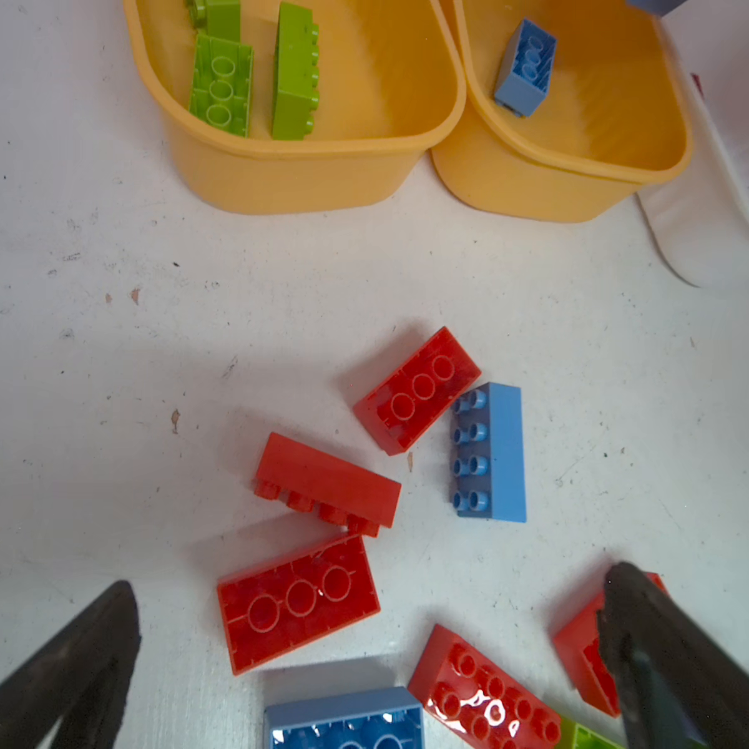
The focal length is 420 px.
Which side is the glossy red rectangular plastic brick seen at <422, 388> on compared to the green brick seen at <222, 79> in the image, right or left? right
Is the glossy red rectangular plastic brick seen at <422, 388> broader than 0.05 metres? No
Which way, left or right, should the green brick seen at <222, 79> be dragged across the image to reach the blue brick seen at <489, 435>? right
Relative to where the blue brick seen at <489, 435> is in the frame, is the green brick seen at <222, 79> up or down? up
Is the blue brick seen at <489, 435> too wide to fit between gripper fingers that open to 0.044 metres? No
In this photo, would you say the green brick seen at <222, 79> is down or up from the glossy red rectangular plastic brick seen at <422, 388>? up
